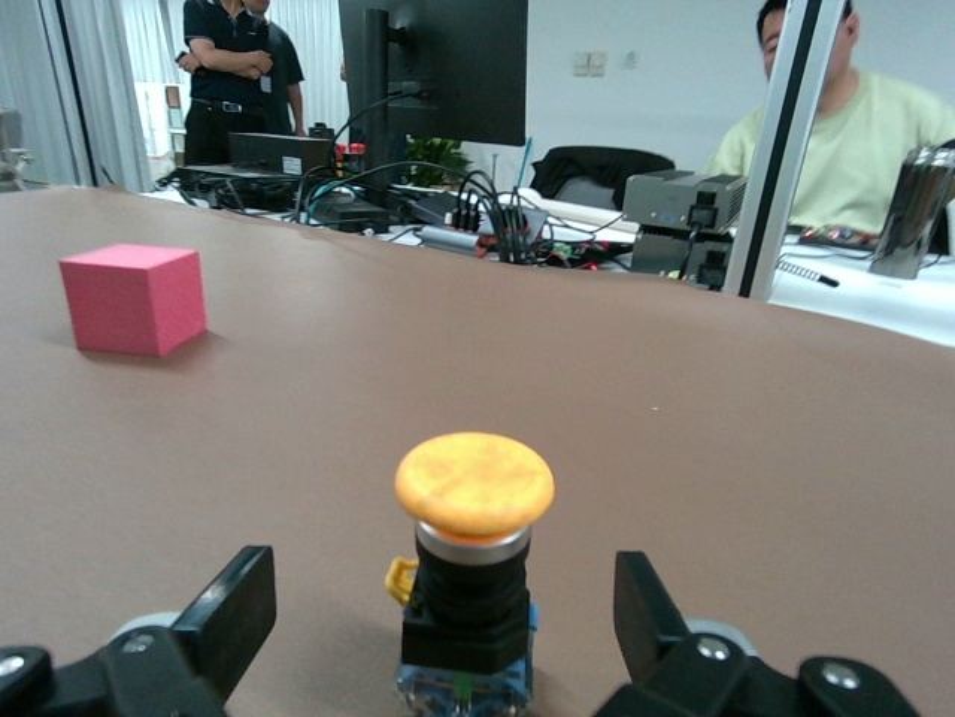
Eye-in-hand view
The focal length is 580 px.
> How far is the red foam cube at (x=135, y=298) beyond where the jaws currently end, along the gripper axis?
0.204 m
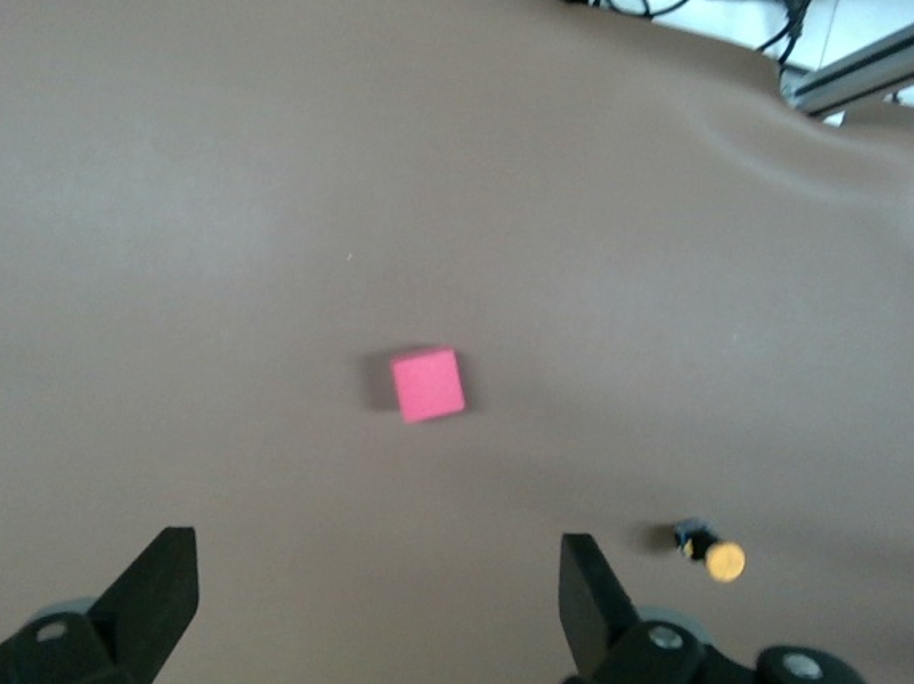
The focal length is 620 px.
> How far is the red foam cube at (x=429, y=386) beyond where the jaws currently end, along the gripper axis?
0.429 m
